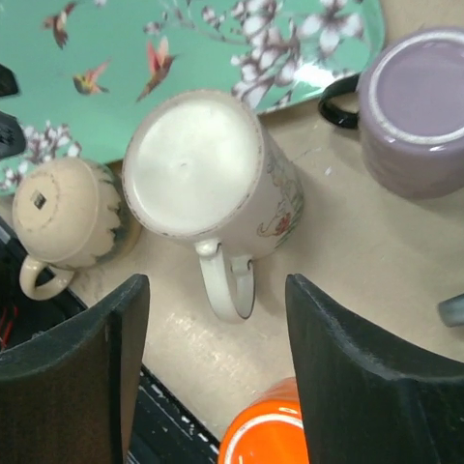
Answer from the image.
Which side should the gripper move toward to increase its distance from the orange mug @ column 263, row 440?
Left.
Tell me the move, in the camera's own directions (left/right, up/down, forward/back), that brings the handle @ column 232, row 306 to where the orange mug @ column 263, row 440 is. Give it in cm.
1.7 centimetres right / 7.4 centimetres down / 2.9 centimetres back.
